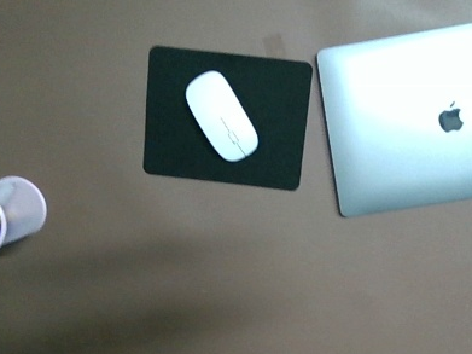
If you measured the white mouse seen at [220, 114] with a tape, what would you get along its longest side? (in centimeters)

11.4 cm

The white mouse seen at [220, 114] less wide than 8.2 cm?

Yep

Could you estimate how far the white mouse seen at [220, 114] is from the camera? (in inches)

22.7 in

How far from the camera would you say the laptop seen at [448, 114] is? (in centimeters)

58.3 cm

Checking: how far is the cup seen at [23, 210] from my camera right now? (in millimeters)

593 mm

